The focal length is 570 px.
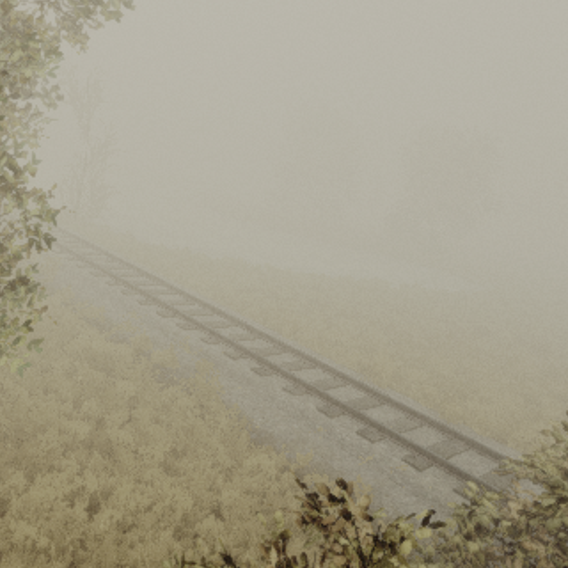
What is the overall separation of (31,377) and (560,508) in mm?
8950

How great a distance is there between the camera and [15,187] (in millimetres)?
6008

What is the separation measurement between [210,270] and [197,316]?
782 cm

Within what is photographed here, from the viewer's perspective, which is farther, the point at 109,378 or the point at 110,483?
the point at 109,378

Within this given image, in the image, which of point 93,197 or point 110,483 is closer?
point 110,483

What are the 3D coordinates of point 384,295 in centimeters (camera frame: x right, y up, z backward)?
(449, -31, -2799)

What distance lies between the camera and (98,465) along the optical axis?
9.54 m

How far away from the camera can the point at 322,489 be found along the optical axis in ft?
15.8

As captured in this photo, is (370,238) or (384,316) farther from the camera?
(370,238)

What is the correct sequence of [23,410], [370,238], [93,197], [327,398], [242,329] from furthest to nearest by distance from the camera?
[370,238] → [93,197] → [242,329] → [327,398] → [23,410]

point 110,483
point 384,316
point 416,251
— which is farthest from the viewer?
point 416,251

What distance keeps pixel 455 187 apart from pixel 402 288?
2086 cm

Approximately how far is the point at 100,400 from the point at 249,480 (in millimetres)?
3563

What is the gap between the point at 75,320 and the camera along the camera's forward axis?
48.4 feet

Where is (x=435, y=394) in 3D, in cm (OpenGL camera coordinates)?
(370, -262, -1591)

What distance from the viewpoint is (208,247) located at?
3441 centimetres

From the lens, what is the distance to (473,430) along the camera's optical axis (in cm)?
1500

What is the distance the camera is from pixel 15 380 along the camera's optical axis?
436 inches

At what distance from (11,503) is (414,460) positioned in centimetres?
714
